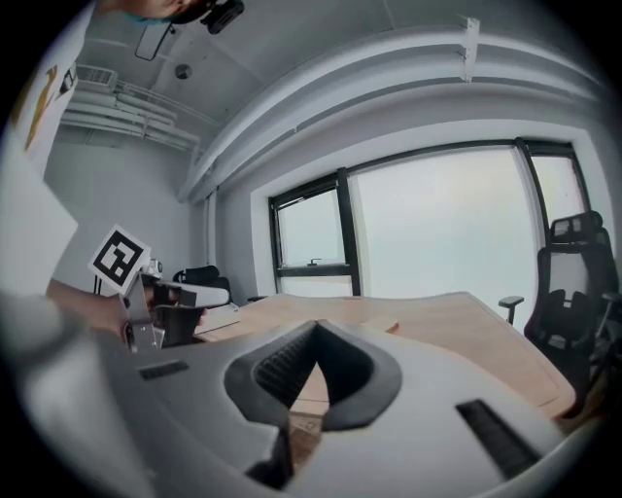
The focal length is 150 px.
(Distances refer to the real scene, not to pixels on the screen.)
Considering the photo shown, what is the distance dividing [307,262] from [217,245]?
1.352 m

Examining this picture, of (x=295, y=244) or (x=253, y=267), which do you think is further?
(x=295, y=244)

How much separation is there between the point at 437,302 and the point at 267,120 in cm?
156.7

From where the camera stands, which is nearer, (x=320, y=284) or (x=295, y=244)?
(x=320, y=284)

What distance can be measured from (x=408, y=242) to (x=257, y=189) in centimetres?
149.8

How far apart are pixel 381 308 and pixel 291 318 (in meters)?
0.464

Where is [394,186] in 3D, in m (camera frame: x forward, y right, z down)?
(1.083, 0.662, -0.495)

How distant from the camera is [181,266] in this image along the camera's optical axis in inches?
62.53

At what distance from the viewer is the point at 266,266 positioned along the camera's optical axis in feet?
5.001

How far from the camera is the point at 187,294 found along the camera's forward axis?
14.6cm

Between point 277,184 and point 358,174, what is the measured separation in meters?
0.786

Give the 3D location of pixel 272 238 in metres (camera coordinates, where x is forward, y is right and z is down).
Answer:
(1.634, -0.475, -0.081)

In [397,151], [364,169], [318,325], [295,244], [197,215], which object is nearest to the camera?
[318,325]

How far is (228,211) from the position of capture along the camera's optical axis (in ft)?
5.563

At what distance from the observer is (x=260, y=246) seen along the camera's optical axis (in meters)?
1.494

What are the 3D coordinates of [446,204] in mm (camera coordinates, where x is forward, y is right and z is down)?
(875, 1010, -314)

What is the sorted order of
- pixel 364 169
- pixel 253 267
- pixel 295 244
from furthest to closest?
pixel 295 244
pixel 253 267
pixel 364 169

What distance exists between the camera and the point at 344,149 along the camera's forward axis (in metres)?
0.951

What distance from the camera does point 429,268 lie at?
953mm

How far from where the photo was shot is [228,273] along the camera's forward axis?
5.505ft

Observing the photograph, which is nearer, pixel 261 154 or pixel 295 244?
pixel 261 154

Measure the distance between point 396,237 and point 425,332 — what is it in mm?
829

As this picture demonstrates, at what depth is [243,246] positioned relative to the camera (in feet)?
4.919
